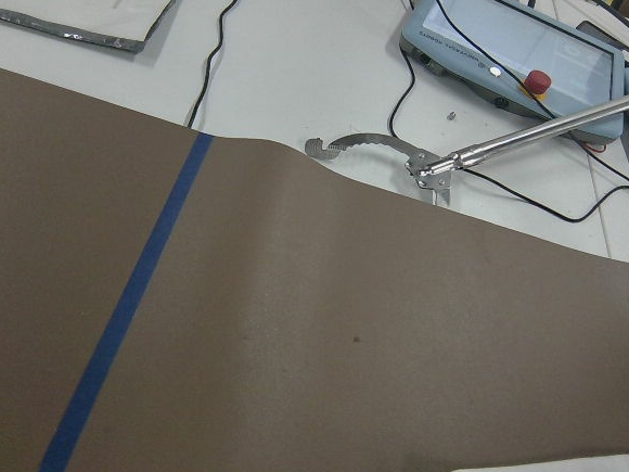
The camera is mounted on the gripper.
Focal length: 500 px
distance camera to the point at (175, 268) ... 27.4 centimetres.
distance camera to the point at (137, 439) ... 22.2 centimetres.
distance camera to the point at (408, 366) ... 27.5 centimetres.
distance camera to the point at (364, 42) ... 63.4 centimetres.
